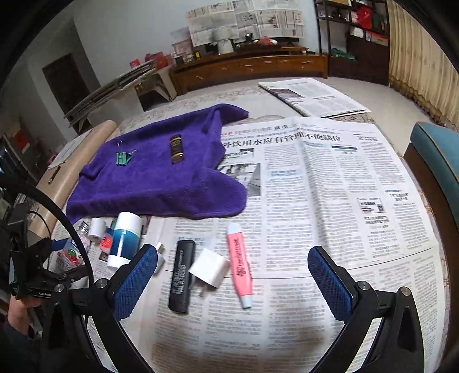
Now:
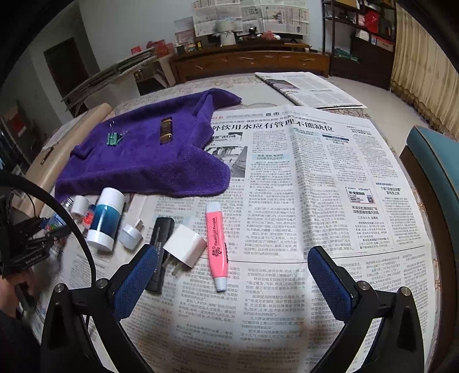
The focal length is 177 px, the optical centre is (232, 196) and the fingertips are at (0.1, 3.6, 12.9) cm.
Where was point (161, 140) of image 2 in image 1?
[173, 160]
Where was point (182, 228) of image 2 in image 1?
[206, 251]
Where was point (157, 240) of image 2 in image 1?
[181, 263]
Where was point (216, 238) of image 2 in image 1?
[239, 259]
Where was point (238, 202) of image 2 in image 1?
[257, 221]
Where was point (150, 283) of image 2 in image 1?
[177, 305]
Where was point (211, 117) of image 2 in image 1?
[221, 134]
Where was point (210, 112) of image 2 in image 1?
[219, 129]
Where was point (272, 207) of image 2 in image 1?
[290, 224]
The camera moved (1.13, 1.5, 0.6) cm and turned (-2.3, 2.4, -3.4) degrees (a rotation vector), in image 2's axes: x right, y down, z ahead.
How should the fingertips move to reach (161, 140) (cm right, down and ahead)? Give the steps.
Same point in image 1: (173, 160)
Lens distortion: small
Without the rotation = (173, 160) rotated by (2.3, -2.4, 3.4) degrees = (167, 148)
Disparity in y = 148 - 140 = 8 px, too small to triangulate
Depth: about 26.8 cm
Right of the camera: about -11.8 cm
Down from the camera: about -9.2 cm
From the fingertips = (right, down, depth) - fingertips = (-11.8, -9.2, 26.8) - (0.1, 3.6, 12.9) = (-11.9, -12.8, 13.9) cm
Is that point where the fingertips would close? no
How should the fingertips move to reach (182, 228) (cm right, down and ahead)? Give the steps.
Same point in image 1: (206, 251)
Lens distortion: small
Without the rotation = (206, 251) rotated by (2.3, -2.4, 3.4) degrees = (196, 242)
Disparity in x = 196 - 182 = 14 px
Pixels from centre = 196 - 232 = -36 px
Depth = (focal length * move right - pixels from centre * move ahead) / disparity = (177 * 1.13 - (-36) * 0.6) / 14 = (200.01 - (-21.6)) / 14 = 221.61 / 14 = 15.8 cm
Right of the camera: about -4.7 cm
Down from the camera: about 3.0 cm
From the fingertips = (right, down, depth) - fingertips = (-4.7, 3.0, 15.8) - (0.1, 3.6, 12.9) = (-4.8, -0.6, 2.9) cm
Is that point where the fingertips would close? no
